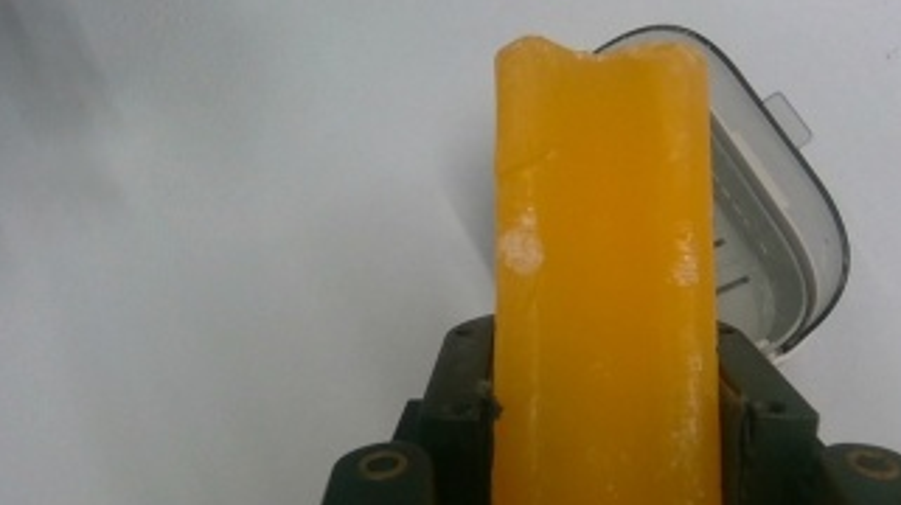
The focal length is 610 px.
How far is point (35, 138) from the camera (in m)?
0.26
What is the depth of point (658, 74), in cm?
8.4
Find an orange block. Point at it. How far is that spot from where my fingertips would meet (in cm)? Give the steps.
Where the fingertips would meet: pixel (586, 366), depth ≈ 11.2 cm
Orange block: pixel (604, 360), depth ≈ 7.9 cm
Ahead = object depth − fingertip depth = 7.9 − 11.2 = -3.3 cm
Right of the fingertips ≈ 0.0 cm
Down from the fingertips ≈ -0.3 cm
Total distance = √(ahead² + right² + down²) = √((-3.3)² + 0.0² + (-0.3)²) = 3.3 cm
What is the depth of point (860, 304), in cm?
24.5
